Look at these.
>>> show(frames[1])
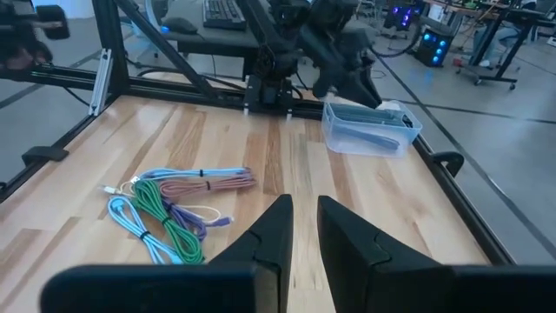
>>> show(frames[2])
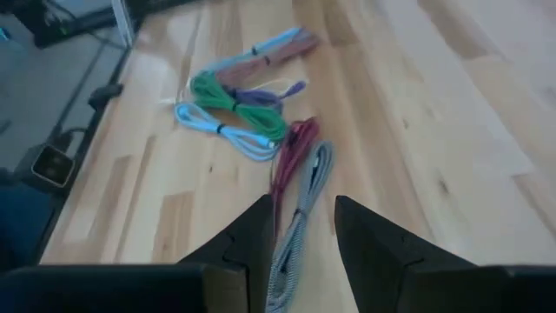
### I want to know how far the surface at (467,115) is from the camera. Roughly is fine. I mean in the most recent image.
0.3 metres

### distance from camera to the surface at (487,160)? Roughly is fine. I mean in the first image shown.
2.4 metres

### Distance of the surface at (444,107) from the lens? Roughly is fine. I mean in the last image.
0.3 metres

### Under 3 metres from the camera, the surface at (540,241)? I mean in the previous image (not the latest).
yes

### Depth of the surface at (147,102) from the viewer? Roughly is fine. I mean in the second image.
0.4 metres

